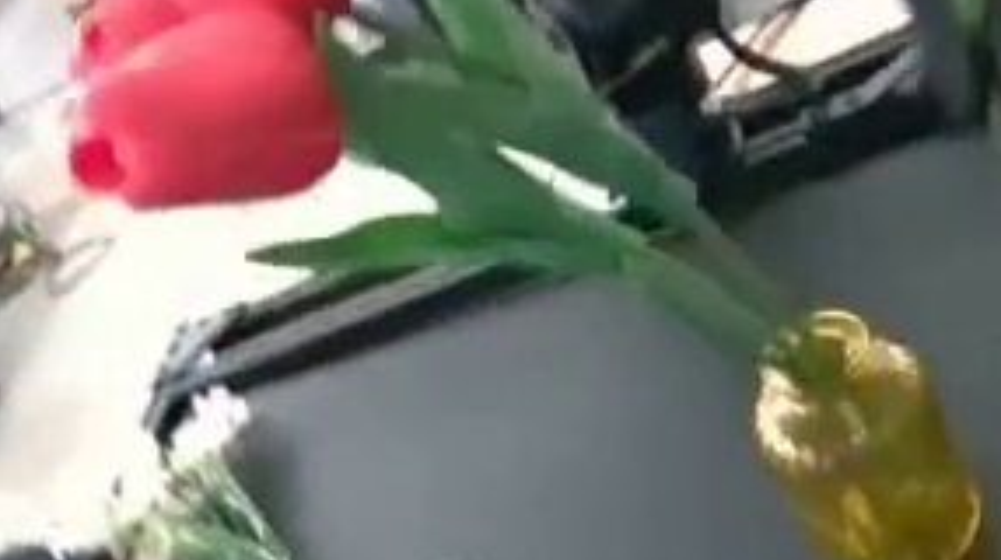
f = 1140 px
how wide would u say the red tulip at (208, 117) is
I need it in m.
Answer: To grasp the red tulip at (208, 117), the gripper must open about 0.028 m.
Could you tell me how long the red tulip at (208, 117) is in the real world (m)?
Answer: The estimated length of the red tulip at (208, 117) is 0.041 m.
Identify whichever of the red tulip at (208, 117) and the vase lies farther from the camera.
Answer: Between the red tulip at (208, 117) and the vase, the more distant from the lens is the vase.
